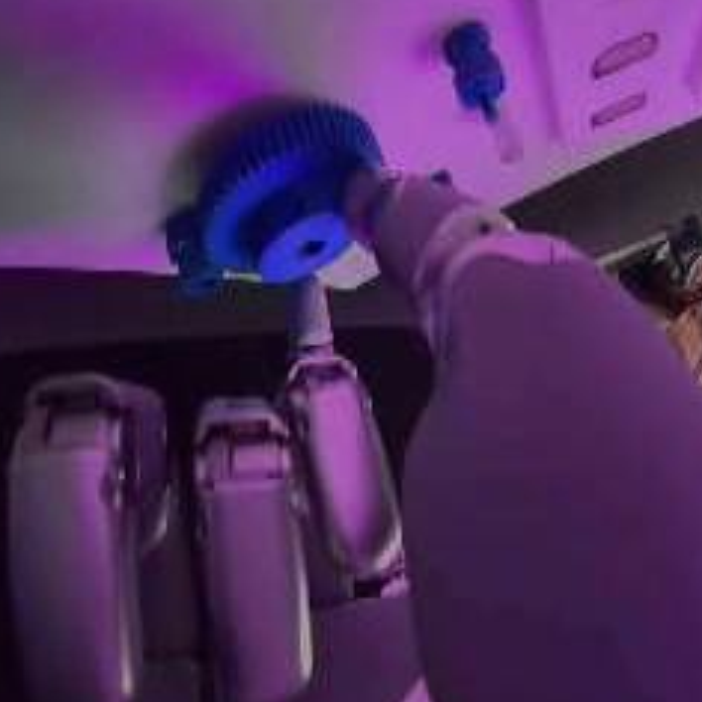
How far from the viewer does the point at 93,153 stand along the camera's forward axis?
0.09 metres

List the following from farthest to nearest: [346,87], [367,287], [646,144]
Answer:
[367,287]
[646,144]
[346,87]

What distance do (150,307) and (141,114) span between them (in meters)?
0.15

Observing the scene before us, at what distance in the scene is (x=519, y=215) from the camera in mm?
248

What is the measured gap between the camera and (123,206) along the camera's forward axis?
0.384ft

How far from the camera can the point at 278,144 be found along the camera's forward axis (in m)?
0.10

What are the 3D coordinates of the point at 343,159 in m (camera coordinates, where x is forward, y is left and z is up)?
(0.112, 0.003, 0.044)

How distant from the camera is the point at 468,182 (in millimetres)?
182

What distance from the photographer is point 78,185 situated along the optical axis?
0.10 meters

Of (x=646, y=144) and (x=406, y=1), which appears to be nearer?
(x=406, y=1)

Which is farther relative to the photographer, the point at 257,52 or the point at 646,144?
the point at 646,144

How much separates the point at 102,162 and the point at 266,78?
0.05 metres

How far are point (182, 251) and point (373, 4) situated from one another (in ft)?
0.29

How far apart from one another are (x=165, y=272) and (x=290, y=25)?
118 millimetres

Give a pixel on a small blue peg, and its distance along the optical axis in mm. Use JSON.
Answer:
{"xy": [477, 66], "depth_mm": 91}

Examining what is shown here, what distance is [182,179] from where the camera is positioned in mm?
117

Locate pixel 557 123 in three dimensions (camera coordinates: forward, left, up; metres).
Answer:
(0.140, -0.082, 0.075)

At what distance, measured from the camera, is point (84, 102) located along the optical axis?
0.08 m

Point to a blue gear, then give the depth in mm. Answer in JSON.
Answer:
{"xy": [287, 191], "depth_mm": 114}
